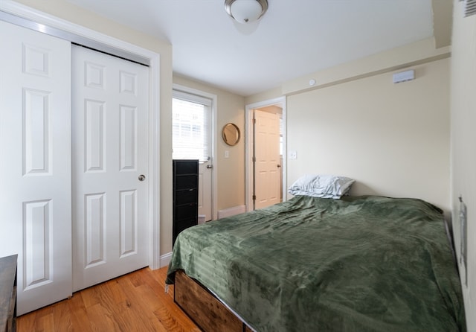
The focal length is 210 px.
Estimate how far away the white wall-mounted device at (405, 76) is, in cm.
233.6
